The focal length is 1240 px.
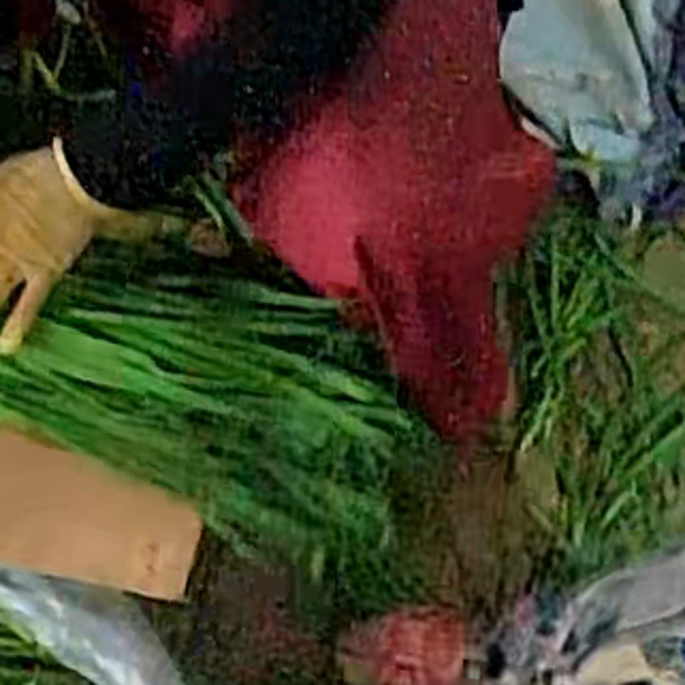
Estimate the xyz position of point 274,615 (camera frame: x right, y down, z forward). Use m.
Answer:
(-0.061, 0.244, 1.147)

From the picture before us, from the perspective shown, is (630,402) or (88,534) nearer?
(88,534)

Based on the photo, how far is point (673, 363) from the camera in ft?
4.557

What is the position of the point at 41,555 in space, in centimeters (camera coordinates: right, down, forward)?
(-22.8, 16.0, 96.4)

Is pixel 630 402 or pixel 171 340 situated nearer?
pixel 171 340

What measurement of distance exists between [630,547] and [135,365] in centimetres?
60.9

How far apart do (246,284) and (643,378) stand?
1.896 ft

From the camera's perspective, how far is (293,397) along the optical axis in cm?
95.3

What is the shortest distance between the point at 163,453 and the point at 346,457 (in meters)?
0.141

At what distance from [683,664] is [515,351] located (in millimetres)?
658

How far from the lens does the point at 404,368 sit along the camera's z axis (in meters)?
1.307

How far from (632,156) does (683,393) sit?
0.276 m

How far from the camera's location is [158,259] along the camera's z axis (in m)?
0.941

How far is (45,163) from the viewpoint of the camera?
902 mm

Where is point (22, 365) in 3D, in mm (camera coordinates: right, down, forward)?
(-235, 16, 919)

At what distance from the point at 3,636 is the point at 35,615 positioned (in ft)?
0.117

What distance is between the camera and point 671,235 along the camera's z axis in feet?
4.731

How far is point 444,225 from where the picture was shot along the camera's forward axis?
1351 mm

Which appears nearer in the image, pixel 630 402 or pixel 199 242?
pixel 199 242

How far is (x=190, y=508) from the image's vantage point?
0.970 meters

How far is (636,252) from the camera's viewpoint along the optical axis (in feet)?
4.652
